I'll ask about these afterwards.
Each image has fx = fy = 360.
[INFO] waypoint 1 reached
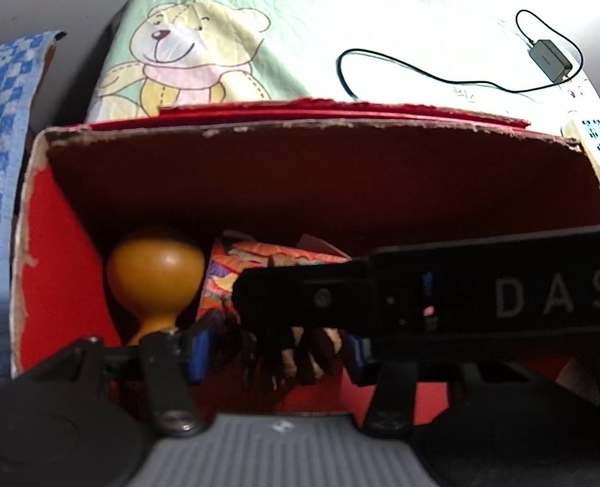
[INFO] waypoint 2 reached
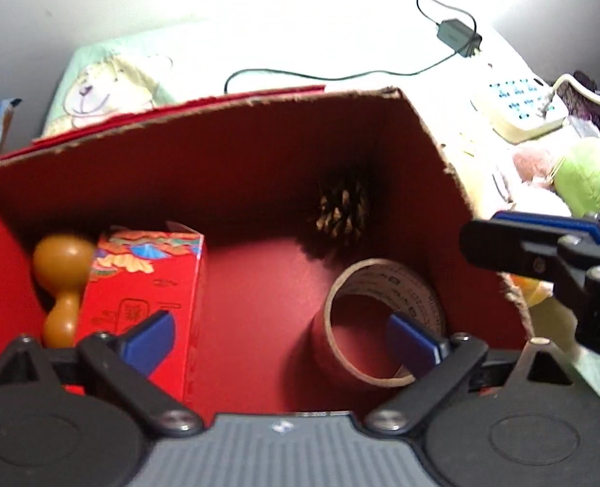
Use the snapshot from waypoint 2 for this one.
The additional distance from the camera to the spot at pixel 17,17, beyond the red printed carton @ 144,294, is one hundred one millimetres.
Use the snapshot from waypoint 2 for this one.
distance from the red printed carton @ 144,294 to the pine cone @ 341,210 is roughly one hundred fifty-one millimetres
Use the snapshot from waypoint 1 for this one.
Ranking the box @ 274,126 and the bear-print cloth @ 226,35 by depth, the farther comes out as the bear-print cloth.
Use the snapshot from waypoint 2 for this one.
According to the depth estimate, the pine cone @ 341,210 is two hundred sixty-two millimetres from the camera.
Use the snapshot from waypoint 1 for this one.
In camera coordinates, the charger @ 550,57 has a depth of three hundred ninety-one millimetres.
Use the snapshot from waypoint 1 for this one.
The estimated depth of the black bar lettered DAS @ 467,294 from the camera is fifty-five millimetres.
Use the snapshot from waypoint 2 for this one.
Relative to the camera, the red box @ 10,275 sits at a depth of one hundred eighty-eight millimetres.
